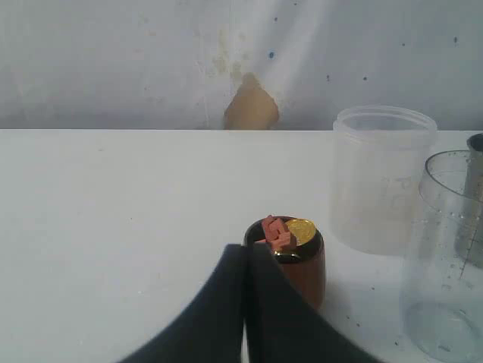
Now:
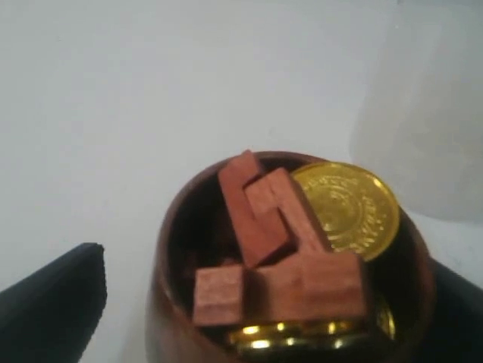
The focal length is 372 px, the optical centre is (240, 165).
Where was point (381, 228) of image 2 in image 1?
[306, 238]
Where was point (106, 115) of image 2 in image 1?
[200, 214]
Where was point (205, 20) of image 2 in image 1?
[246, 155]
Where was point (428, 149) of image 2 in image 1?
[355, 219]
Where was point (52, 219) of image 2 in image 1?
[186, 261]
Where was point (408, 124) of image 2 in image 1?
[345, 208]
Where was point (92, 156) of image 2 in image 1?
[197, 233]
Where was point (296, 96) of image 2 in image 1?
[300, 197]
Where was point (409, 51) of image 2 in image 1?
[339, 176]
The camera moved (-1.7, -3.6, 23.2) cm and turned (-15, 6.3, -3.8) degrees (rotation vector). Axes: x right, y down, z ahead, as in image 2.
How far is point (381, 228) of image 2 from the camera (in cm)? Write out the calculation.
Match in image 1: (306, 238)
Lens distortion: small
With the camera's turn undone = (306, 238) rotated by (15, -6.3, 3.8) degrees = (262, 142)
Parallax in x = 262 − 381 = -119 px
Pixels from centre = 262 − 240 = 22 px
Depth = (focal length × move right − pixels from centre × move ahead) / parallax = (372 × (-1.7) − 22 × 23.2) / (-119) = (-632.4 − 510.4) / (-119) = -1142.8 / (-119) = 9.6 cm
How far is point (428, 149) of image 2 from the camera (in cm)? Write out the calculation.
Match in image 1: (355, 219)
Lens distortion: small
With the camera's turn undone = (355, 219) rotated by (15, -6.3, 3.8) degrees = (310, 127)
Parallax in x = 310 − 428 = -118 px
Pixels from centre = 310 − 240 = 70 px
Depth = (focal length × move right − pixels from centre × move ahead) / parallax = (372 × (-1.7) − 70 × 23.2) / (-118) = (-632.4 − 1624) / (-118) = -2256.4 / (-118) = 19.1 cm
